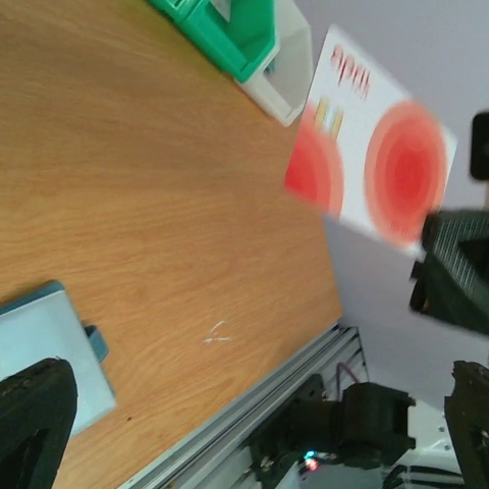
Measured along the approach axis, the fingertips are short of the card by 7 cm.
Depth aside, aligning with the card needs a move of 4 cm right and 4 cm up.
